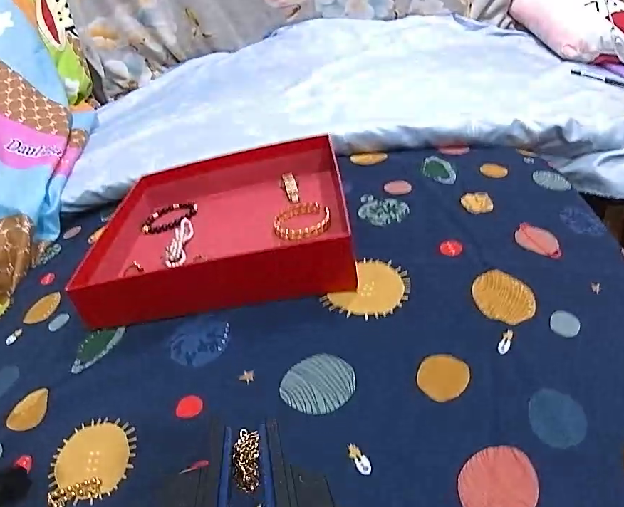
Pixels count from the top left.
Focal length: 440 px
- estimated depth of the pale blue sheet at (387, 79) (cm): 75.7
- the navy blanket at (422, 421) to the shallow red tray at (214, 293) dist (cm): 18.6
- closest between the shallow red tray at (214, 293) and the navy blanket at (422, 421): navy blanket
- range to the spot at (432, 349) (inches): 11.1
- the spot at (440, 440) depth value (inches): 8.9
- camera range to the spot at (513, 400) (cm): 23.7
